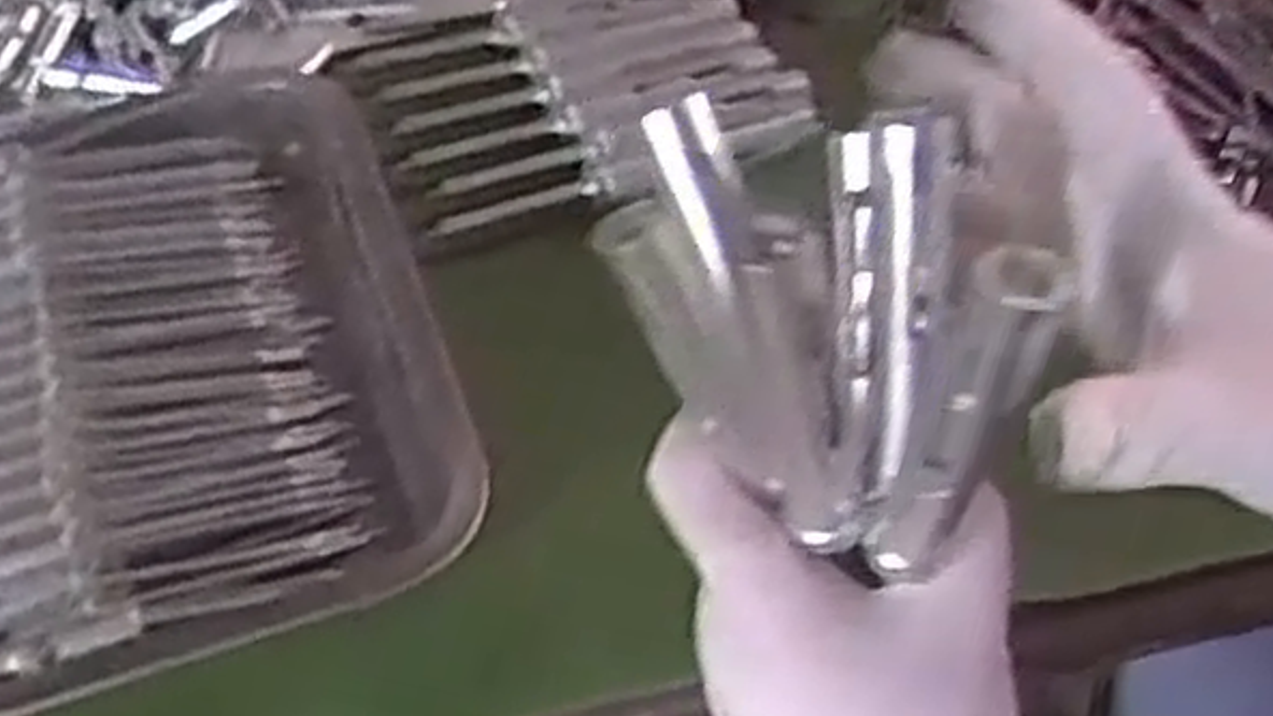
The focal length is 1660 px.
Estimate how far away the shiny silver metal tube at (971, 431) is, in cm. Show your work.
Edges: (1037, 247), (888, 585)
Real size ≈ 7.6 cm
Size in pixels = √((1037 - 888)² + (585 - 247)²) = 369 px
Distance from the camera = focal length · real size / size in pixels = 1660 · 7.6 / 369 = 34.2 cm
